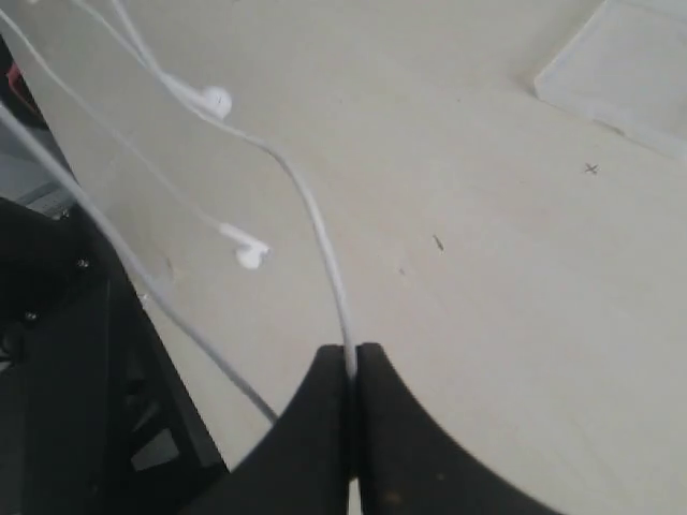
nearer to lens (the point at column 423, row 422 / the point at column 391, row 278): the point at column 423, row 422
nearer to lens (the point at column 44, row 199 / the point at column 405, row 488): the point at column 405, row 488
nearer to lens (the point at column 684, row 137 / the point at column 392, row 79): the point at column 684, row 137
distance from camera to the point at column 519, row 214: 0.35 m
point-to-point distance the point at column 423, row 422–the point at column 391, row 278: 0.29 m
